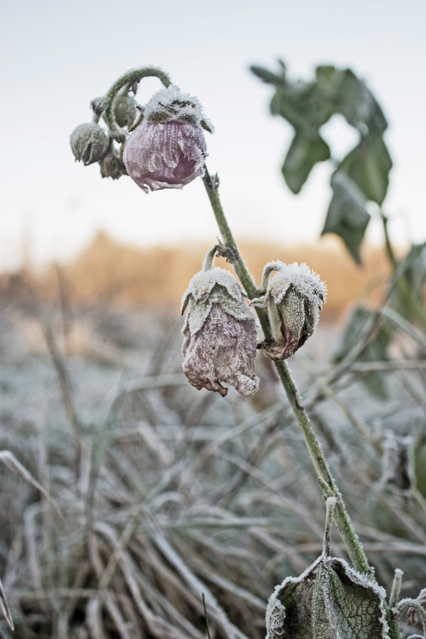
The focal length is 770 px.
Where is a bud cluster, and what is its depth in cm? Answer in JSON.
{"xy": [145, 138], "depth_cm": 29.3}
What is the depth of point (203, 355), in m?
0.29
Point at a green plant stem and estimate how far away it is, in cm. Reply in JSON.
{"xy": [292, 393], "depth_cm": 30.3}
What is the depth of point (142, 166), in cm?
29.2
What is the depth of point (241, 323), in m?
0.30
